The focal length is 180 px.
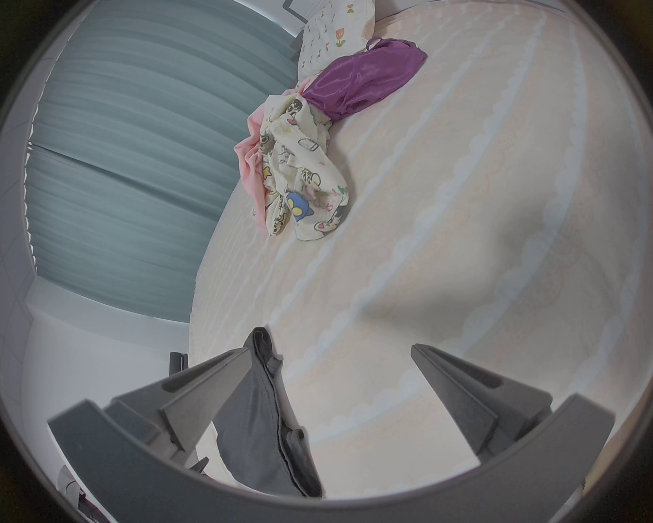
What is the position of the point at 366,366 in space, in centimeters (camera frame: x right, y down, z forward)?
(3.3, 8.5, 12.9)

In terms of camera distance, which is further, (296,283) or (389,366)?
(296,283)

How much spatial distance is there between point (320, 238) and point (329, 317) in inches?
3.74

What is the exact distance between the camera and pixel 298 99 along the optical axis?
19.9cm

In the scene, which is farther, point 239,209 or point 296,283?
point 239,209

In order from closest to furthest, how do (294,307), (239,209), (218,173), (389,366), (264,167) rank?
(389,366), (294,307), (264,167), (239,209), (218,173)

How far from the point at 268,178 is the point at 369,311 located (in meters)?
0.25

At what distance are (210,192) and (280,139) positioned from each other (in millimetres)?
1487

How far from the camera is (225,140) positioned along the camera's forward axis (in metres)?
1.07

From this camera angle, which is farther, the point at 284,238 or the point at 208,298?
the point at 208,298

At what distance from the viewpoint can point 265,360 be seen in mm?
210

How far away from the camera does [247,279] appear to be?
0.36m

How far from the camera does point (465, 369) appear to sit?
5.1cm

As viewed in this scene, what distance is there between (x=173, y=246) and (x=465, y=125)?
6.882ft

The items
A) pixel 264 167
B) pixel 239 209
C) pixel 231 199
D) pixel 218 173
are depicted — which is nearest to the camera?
pixel 264 167

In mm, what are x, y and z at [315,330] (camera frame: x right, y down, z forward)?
(-11, 72, 181)

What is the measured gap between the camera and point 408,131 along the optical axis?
15.8cm

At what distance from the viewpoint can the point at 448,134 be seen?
0.12 metres

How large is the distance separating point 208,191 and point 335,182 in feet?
5.11

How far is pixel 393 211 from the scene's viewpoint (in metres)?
0.15

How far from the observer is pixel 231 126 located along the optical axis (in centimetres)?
102.6

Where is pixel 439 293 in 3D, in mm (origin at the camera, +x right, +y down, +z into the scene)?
(77, 21, 107)

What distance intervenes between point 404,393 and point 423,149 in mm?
208
